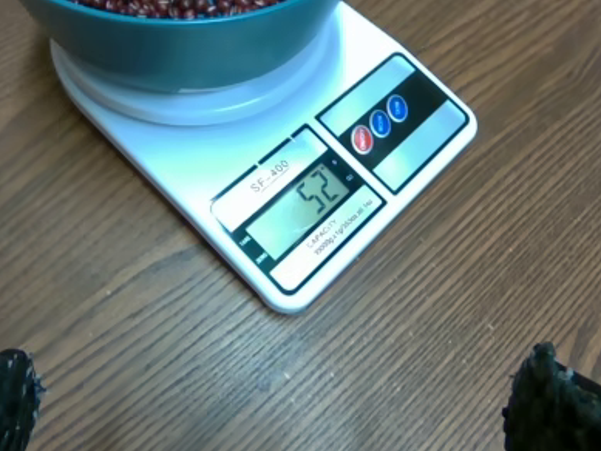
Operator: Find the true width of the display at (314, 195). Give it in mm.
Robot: It measures about 21 mm.
